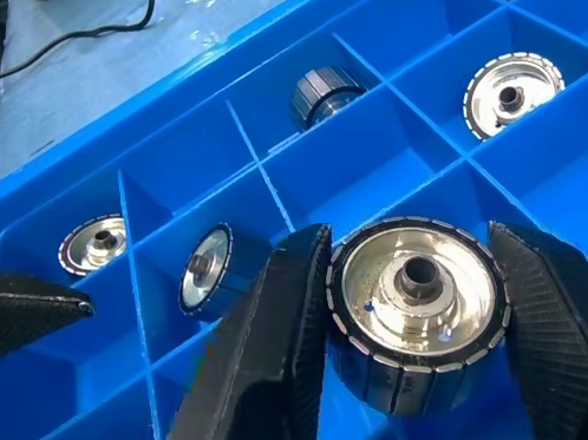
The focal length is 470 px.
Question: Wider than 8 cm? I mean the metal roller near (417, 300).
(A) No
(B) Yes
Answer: (A)

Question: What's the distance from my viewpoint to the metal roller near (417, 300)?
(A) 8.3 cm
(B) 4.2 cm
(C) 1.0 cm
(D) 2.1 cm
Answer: (A)

